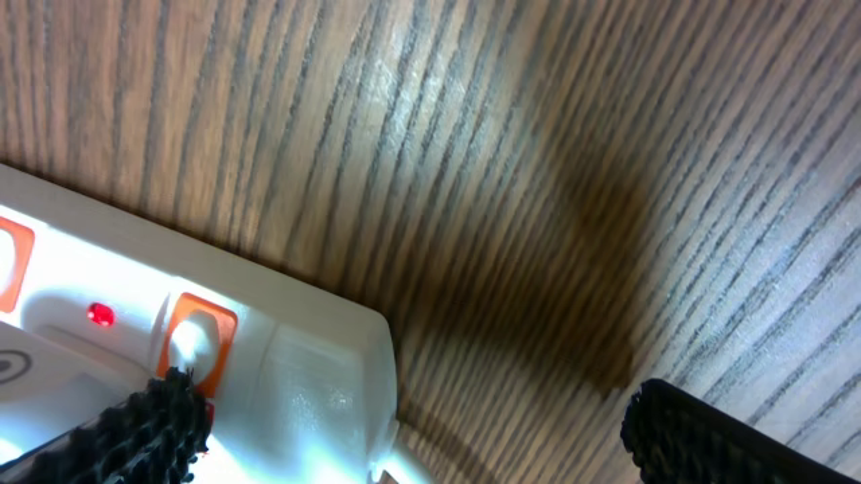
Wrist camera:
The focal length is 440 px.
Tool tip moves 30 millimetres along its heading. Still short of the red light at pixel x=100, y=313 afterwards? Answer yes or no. No.
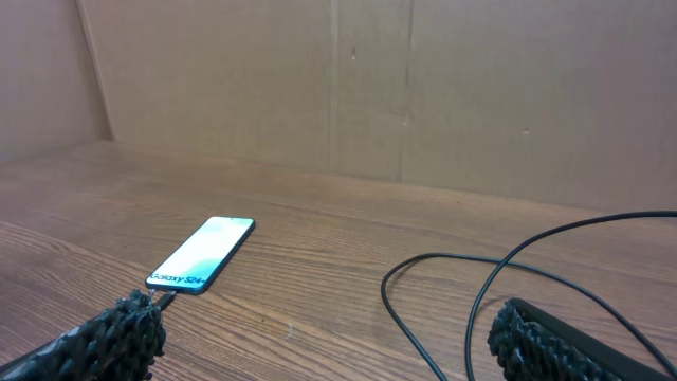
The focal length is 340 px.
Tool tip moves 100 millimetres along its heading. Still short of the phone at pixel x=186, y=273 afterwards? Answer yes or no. Yes.
